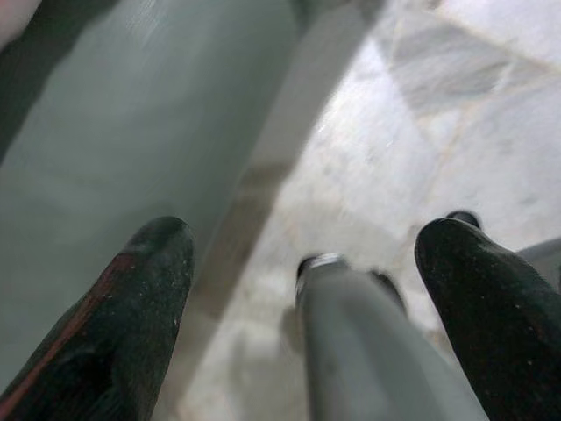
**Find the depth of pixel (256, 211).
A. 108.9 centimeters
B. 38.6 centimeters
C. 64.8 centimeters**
C

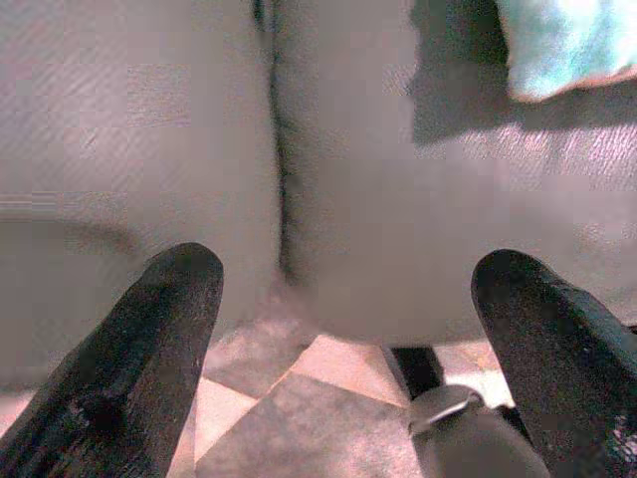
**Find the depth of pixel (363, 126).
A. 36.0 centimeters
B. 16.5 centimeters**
B

